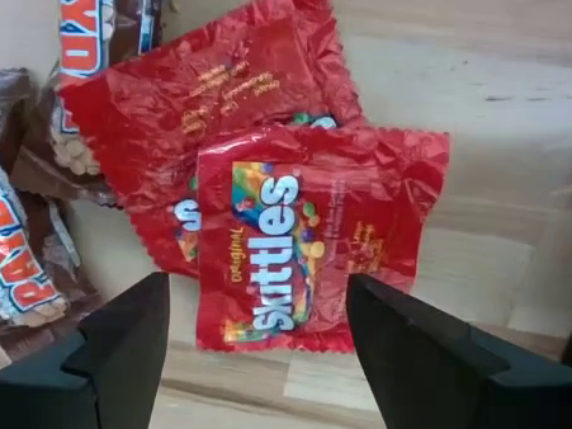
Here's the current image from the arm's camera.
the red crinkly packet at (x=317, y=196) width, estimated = 7.0 cm
